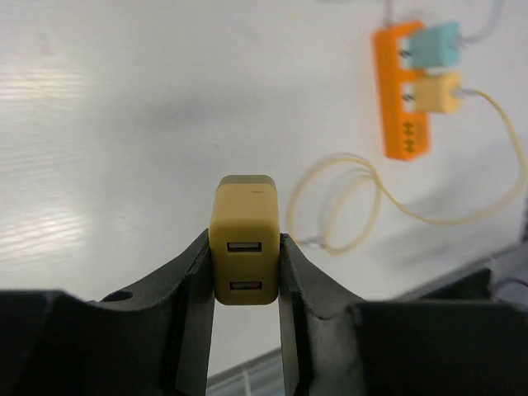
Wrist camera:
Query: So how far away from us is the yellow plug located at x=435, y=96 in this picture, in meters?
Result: 0.357
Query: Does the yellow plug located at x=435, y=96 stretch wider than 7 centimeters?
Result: nope
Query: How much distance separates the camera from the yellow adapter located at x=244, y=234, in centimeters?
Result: 12.1
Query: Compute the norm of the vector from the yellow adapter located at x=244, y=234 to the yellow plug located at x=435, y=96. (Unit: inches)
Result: 13.1
